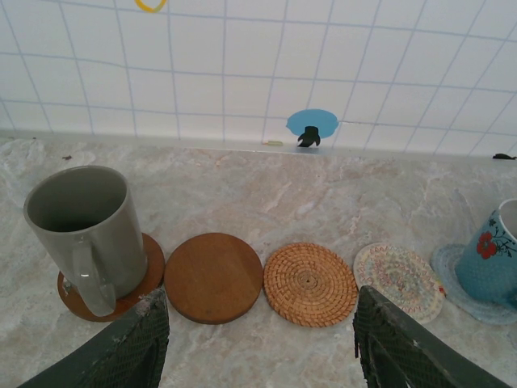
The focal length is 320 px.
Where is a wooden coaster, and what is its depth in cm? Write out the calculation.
Pixel: (212, 276)
Opposite edges: (165, 278), (262, 278)
Size in pixels = 262 - 165 = 97 px
True size ≈ 10.6 cm
Depth = focal length * true size / size in pixels = 320 * 10.6 / 97 = 35.0 cm
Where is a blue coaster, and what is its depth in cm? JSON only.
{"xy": [450, 279], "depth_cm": 37.7}
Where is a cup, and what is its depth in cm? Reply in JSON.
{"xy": [495, 254], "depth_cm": 30.9}
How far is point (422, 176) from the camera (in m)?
0.523
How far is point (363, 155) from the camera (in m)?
0.579
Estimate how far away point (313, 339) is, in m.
0.320
